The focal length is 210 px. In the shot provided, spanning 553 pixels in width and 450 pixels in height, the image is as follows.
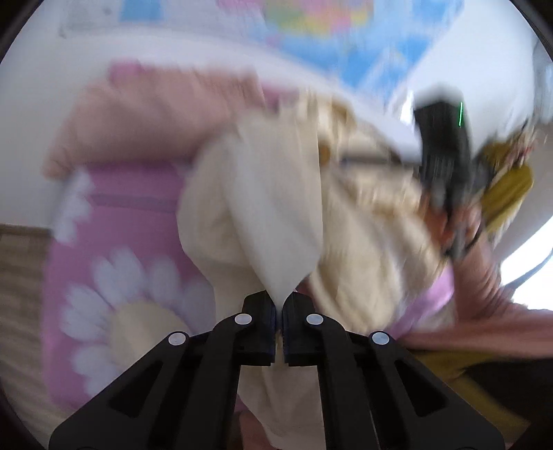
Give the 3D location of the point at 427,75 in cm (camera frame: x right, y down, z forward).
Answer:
(57.4, -56.9, 51.3)

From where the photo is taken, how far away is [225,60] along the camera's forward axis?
0.389 m

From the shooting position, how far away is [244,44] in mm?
384

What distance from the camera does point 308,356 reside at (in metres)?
0.061

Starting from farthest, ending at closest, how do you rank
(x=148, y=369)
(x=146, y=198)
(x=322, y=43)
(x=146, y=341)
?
(x=322, y=43), (x=146, y=198), (x=146, y=341), (x=148, y=369)

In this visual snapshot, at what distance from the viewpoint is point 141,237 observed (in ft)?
0.642

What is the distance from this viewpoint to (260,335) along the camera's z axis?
2.77 inches

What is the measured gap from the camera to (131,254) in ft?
0.599

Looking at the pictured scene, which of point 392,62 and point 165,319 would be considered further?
point 392,62

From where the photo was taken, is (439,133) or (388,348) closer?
(388,348)

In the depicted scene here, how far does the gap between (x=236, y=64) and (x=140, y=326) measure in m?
0.539

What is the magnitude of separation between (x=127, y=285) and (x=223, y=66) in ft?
1.618

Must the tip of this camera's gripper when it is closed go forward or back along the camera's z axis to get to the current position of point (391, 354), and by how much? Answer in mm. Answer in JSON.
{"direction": "back", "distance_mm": 78}

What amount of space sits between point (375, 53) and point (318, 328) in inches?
29.32

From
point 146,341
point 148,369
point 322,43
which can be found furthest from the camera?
point 322,43

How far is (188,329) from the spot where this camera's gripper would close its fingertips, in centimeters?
12.0

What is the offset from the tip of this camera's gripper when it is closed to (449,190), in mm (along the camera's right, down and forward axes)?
(190, -71, 47)

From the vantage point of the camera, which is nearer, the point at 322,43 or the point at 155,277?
the point at 155,277

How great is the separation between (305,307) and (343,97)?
2.162 feet

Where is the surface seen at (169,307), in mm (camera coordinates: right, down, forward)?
(-107, 82, 177)

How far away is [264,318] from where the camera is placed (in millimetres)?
79

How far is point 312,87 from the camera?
19.77 inches

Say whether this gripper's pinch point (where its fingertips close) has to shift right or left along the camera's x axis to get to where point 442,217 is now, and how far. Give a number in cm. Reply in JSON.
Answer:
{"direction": "right", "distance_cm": 19.8}

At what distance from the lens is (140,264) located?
0.182m

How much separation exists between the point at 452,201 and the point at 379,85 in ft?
1.977

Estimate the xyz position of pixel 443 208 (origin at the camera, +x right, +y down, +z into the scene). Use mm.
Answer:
(196, -18, 195)

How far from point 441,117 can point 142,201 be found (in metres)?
0.355
